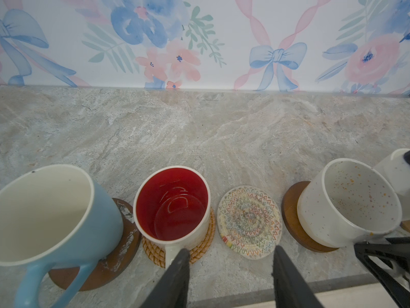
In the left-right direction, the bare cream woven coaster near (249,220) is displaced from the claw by 0.036 m right.
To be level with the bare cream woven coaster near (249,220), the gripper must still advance 0.139 m.
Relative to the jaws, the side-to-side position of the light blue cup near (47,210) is 0.196 m left.
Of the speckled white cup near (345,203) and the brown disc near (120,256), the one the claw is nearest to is the brown disc.
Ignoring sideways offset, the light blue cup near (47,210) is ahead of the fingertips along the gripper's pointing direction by 0.086 m.
